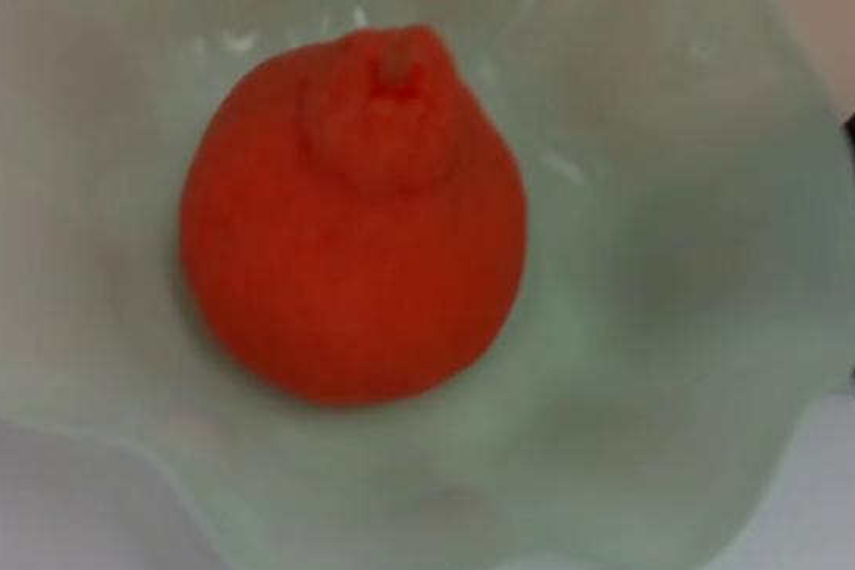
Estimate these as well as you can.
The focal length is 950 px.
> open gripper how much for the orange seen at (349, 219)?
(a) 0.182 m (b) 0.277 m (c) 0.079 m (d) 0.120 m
c
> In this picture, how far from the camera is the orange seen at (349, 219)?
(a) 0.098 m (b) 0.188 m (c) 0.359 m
b
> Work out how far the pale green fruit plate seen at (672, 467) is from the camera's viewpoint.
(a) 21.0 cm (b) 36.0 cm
a
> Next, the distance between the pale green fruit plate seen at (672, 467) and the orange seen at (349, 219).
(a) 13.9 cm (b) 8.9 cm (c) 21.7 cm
b
